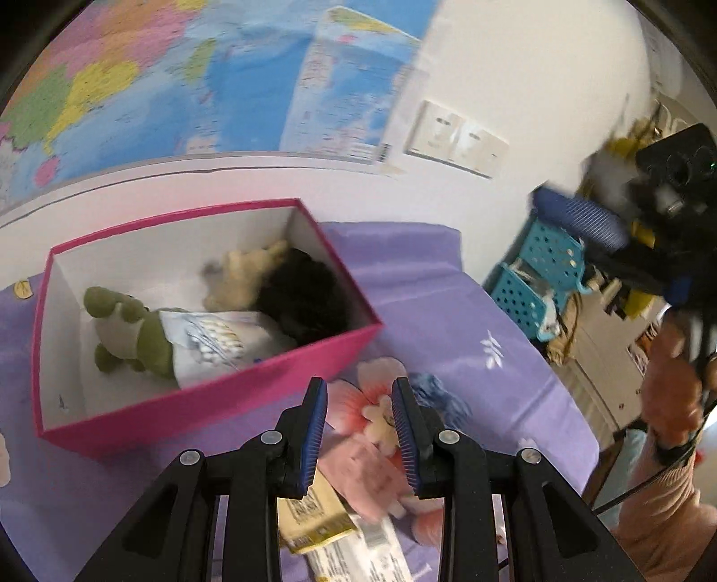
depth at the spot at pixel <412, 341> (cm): 35.2
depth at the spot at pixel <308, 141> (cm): 26.8
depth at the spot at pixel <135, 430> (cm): 13.4
